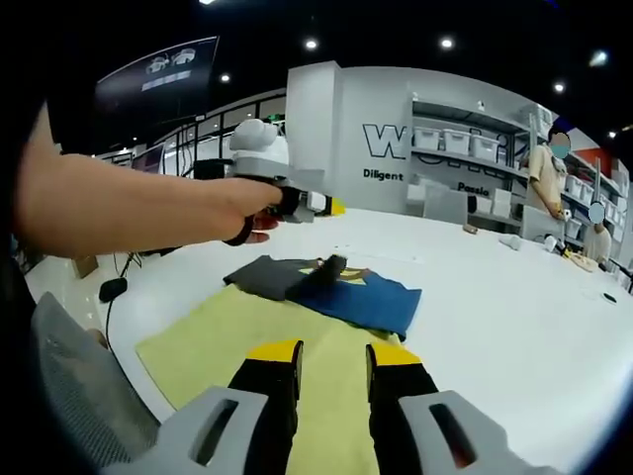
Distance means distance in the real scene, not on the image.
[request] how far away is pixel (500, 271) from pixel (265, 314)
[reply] about 64.1 cm
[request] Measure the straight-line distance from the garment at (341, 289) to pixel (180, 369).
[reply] about 31.7 cm
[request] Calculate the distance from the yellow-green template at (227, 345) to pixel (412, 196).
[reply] about 204.0 cm
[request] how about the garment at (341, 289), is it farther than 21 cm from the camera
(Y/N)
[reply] Y
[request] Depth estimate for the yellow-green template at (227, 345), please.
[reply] about 25.1 cm
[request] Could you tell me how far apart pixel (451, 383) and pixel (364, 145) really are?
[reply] about 276.0 cm
